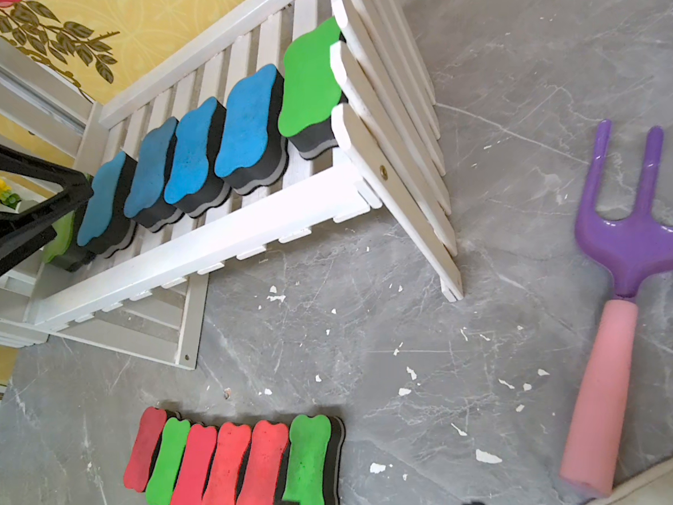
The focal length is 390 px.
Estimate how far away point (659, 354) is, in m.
0.223
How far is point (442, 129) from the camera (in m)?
0.350
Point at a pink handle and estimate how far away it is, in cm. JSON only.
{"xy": [587, 470], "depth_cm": 20.4}
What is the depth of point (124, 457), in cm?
40.3
